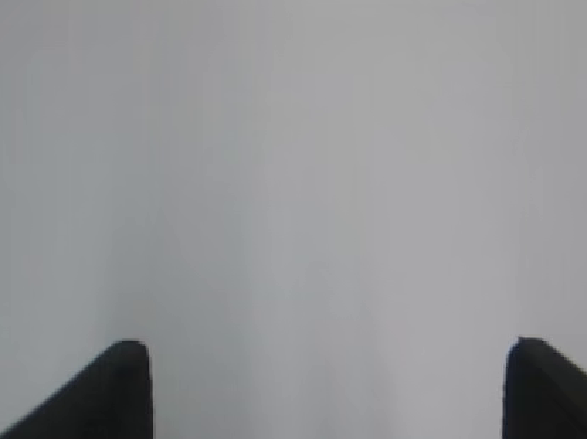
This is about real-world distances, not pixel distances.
Between the spot at x=78, y=319 and the spot at x=465, y=228, the distance is 202 millimeters.
The z-distance from the camera to the spot at x=447, y=373 is 327 millimeters.
A straight line from the spot at x=410, y=179 to the spot at x=447, y=373 would be 106 millimeters long.
The Euclidean distance from the spot at x=56, y=254 to the spot at x=95, y=262 measures 23 millimeters.
From the lens, the spot at x=410, y=179 is about 376 millimeters away.
The estimated depth of the spot at x=56, y=254 from the camera is 374 millimeters.
